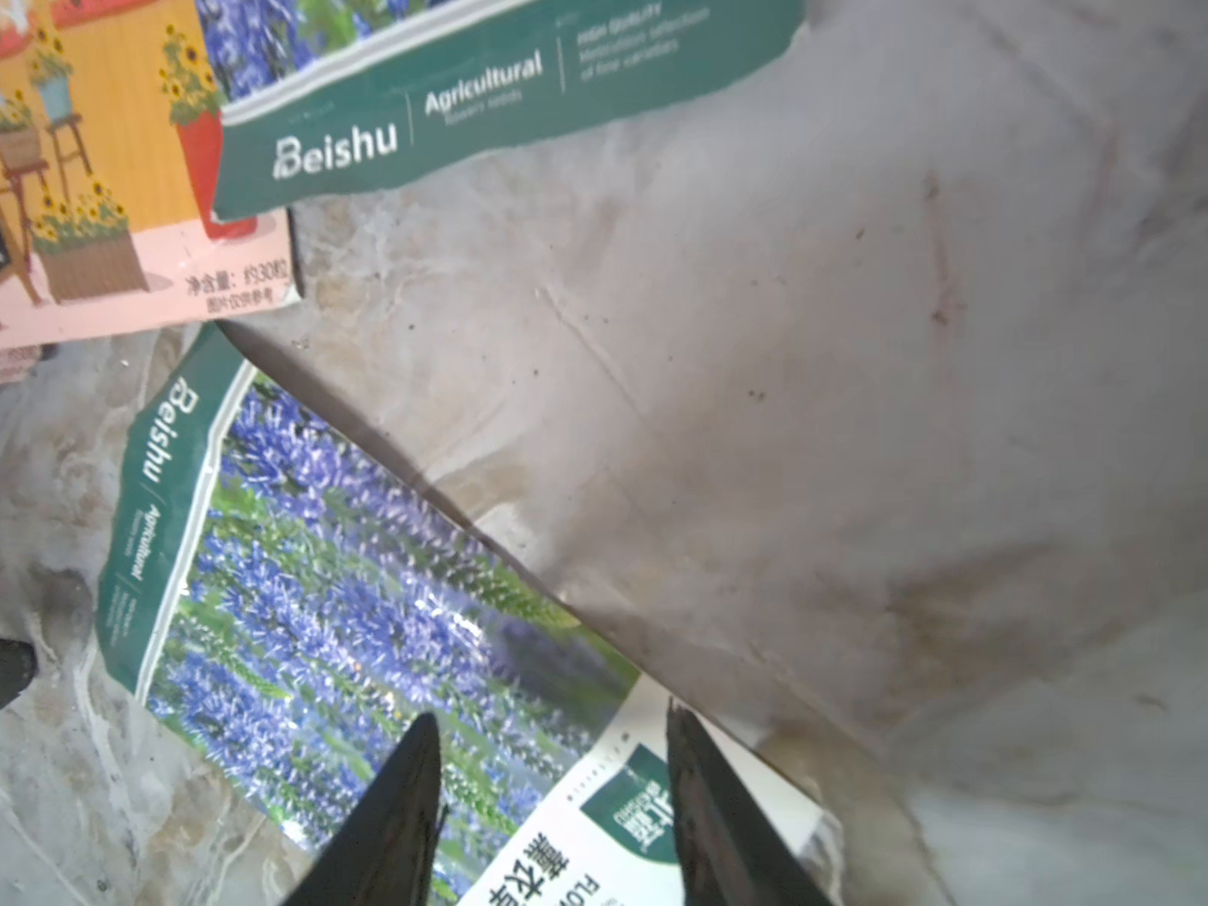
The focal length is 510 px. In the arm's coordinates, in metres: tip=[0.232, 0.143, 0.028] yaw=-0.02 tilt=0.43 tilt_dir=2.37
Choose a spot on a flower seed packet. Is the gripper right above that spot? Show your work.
Flower seed packet: at (306, 611)
Going straight down, the gripper lands at: (580, 691)
Offset right in the image ~ -0.070 m
Offset up in the image ~ 0.007 m
Image right, in the arm's axes = (cos(yaw), sin(yaw)) = (cos(-0.02), sin(-0.02)) = (1.000, -0.020)
Image up, in the arm's axes = (-sin(yaw), cos(yaw)) = (0.020, 1.000)
Move = offset right * image right + offset up * image up = -0.070 * (1.000, -0.020) + 0.007 * (0.020, 1.000) = (-0.070, 0.008) m
Target = tip + move = (0.232, 0.143) + (-0.070, 0.008) = (0.162, 0.151) m
Length of the move = sqrt((-0.070)**2 + 0.008**2) = 0.070 m
Lined up (within 0.02 m)? 0.070 >= 0.02, so no
